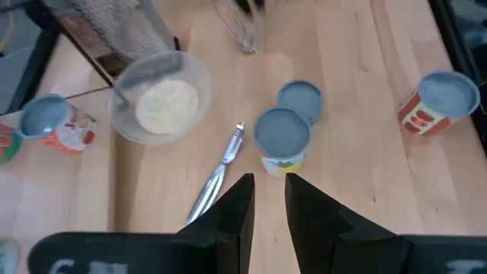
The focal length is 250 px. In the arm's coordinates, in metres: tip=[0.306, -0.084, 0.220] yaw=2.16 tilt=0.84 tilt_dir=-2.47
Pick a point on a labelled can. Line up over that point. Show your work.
Labelled can: at (55, 124)
Spot straight below the gripper: (271, 237)
Error right in the image ~ -0.262 m
Error up in the image ~ 0.125 m
Image right, in the arm's axes = (cos(yaw), sin(yaw)) = (cos(2.16), sin(2.16)) = (-0.556, 0.831)
Image up, in the arm's axes = (-sin(yaw), cos(yaw)) = (-0.831, -0.556)
Move = error right * image right + error up * image up = -0.262 * (-0.556, 0.831) + 0.125 * (-0.831, -0.556) = (0.042, -0.287) m
Target = tip + move = (0.306, -0.084) + (0.042, -0.287) = (0.348, -0.371) m
Length of the move = sqrt(0.042**2 + (-0.287)**2) = 0.290 m
Lined up before the move (within 0.02 m)? 0.290 >= 0.02, so no
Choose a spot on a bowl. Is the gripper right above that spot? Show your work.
Bowl: at (170, 65)
Spot straight below the gripper: (271, 237)
Error right in the image ~ -0.154 m
Error up in the image ~ 0.264 m
Image right, in the arm's axes = (cos(yaw), sin(yaw)) = (cos(2.16), sin(2.16)) = (-0.556, 0.831)
Image up, in the arm's axes = (-sin(yaw), cos(yaw)) = (-0.831, -0.556)
Move = error right * image right + error up * image up = -0.154 * (-0.556, 0.831) + 0.264 * (-0.831, -0.556) = (-0.134, -0.275) m
Target = tip + move = (0.306, -0.084) + (-0.134, -0.275) = (0.172, -0.359) m
Length of the move = sqrt((-0.134)**2 + (-0.275)**2) = 0.306 m
Lined up (within 0.02 m)? 0.306 >= 0.02, so no
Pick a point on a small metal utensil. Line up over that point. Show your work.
Small metal utensil: at (210, 190)
Spot straight below the gripper: (271, 237)
Error right in the image ~ -0.080 m
Error up in the image ~ 0.061 m
Image right, in the arm's axes = (cos(yaw), sin(yaw)) = (cos(2.16), sin(2.16)) = (-0.556, 0.831)
Image up, in the arm's axes = (-sin(yaw), cos(yaw)) = (-0.831, -0.556)
Move = error right * image right + error up * image up = -0.080 * (-0.556, 0.831) + 0.061 * (-0.831, -0.556) = (-0.006, -0.100) m
Target = tip + move = (0.306, -0.084) + (-0.006, -0.100) = (0.300, -0.184) m
Length of the move = sqrt((-0.006)**2 + (-0.100)**2) = 0.100 m
Lined up before the move (within 0.02 m)? 0.100 >= 0.02, so no
